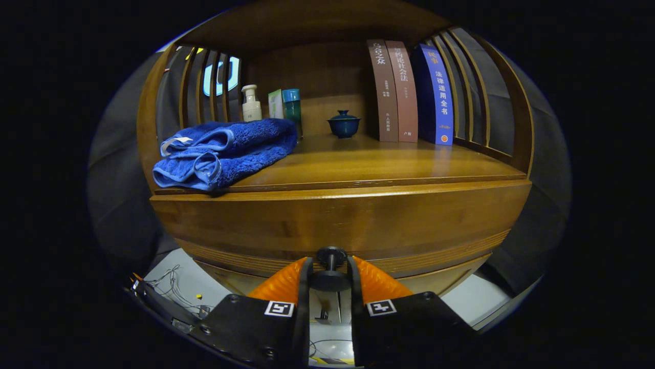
Input: does the spot at pixel [366, 195] sit closer to the lens than the spot at pixel [228, 234] does
(Y/N)
Output: Y.
Input: The spot at pixel [342, 78] closer than the spot at pixel [300, 244]? (Y/N)
Output: N.
Input: which one closer to camera, the spot at pixel [377, 214] or the spot at pixel [393, 300]?
Output: The spot at pixel [393, 300].
Input: Say the depth of the spot at pixel [399, 161]. [mm] No need to be exact.
Output: Roughly 159 mm.
